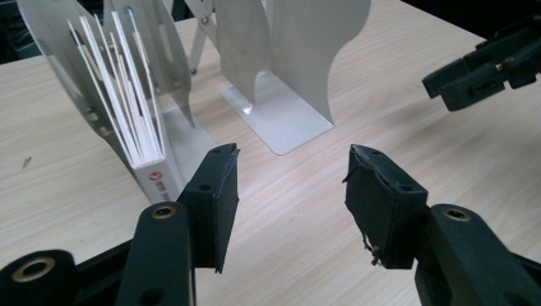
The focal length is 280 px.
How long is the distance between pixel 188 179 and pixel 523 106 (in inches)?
17.38

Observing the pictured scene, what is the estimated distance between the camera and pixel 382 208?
7.8 centimetres

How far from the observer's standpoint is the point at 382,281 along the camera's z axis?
8.79 inches

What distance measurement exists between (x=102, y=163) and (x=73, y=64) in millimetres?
107

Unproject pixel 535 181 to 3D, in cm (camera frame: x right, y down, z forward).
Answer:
(28.0, 3.0, 29.1)

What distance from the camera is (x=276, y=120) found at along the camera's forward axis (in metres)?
0.34

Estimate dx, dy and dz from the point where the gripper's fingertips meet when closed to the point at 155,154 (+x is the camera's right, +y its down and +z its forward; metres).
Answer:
(-0.067, -0.007, 0.024)

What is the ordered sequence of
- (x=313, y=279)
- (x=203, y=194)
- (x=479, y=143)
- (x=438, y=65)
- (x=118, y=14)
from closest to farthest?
(x=203, y=194) < (x=313, y=279) < (x=118, y=14) < (x=479, y=143) < (x=438, y=65)

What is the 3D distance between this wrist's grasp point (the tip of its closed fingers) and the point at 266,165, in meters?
0.18

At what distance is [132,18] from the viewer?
25.4 cm

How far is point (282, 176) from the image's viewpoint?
11.21 inches

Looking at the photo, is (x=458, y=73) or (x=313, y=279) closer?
(x=313, y=279)

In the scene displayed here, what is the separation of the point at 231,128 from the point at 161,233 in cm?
27.1

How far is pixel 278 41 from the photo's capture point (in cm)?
35.4

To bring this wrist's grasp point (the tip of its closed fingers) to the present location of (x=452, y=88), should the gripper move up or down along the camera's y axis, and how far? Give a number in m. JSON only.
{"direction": "up", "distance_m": 0.060}

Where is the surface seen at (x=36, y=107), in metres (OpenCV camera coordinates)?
(-0.288, -0.056, 0.338)

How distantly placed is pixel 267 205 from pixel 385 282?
0.12 meters

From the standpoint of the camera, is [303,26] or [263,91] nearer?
[303,26]

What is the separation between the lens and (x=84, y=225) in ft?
0.81

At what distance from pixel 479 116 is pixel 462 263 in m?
0.39

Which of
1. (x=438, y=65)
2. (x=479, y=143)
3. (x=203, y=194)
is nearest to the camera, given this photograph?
(x=203, y=194)

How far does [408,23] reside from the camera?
515mm

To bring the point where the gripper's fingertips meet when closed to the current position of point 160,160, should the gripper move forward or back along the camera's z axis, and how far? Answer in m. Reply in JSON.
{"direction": "forward", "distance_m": 0.023}

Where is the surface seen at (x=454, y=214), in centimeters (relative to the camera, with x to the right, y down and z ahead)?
(4.5, 1.5, 6.8)

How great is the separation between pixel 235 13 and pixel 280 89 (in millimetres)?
128

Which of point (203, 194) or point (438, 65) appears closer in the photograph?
point (203, 194)

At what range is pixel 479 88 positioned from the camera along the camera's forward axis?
21.7 cm
